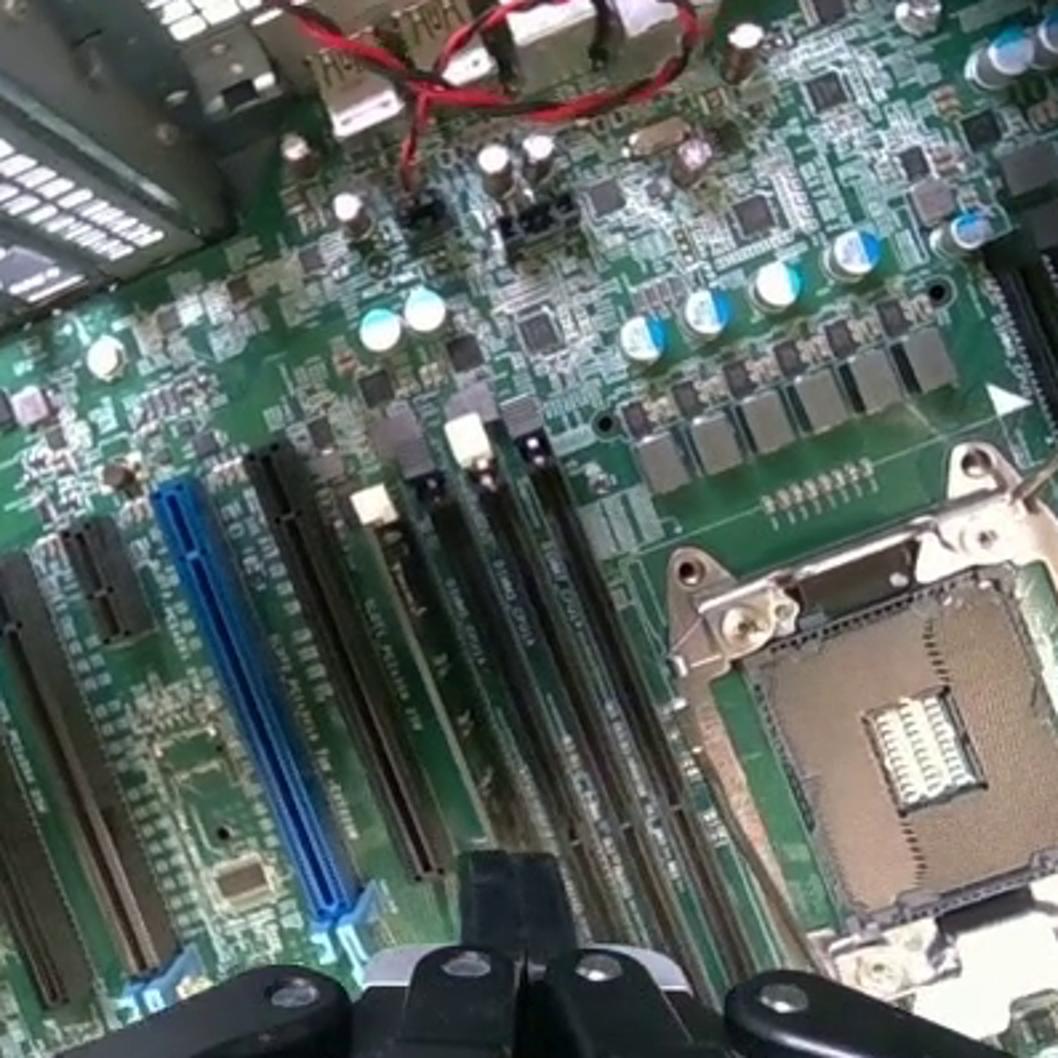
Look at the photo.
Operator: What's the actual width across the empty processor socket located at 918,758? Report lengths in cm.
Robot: I'd estimate 4.9 centimeters.
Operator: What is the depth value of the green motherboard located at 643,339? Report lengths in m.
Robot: I'd say 0.195 meters.
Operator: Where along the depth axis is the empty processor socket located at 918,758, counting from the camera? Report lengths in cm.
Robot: It's roughly 19.9 centimeters from the lens.
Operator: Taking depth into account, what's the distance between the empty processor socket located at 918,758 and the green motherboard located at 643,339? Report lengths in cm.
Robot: Straight line: 9.6 centimeters.
